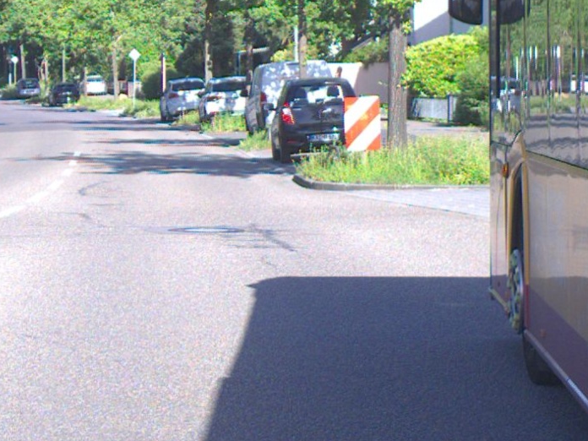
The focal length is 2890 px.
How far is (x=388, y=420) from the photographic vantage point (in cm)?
1324

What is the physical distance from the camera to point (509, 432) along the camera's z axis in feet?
42.2

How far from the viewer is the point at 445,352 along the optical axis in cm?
1660

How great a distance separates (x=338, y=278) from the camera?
2240cm

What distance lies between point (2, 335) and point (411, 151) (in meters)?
24.1

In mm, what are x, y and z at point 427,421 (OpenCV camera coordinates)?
(602, 906, 13202)

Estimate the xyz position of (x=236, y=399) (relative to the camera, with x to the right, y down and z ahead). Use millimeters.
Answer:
(-275, 857, 14060)

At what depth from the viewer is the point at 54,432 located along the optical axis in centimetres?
1270

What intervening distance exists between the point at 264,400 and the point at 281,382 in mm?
891

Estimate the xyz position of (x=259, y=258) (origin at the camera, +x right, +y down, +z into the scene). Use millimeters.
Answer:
(-291, 324, 24894)

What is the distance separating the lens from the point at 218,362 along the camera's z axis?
1584 centimetres

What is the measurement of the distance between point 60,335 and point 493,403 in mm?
4222

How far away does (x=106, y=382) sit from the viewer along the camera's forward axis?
14758mm

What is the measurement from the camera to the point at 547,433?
1278 centimetres

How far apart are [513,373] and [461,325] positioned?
2.89 m

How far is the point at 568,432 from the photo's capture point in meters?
12.8
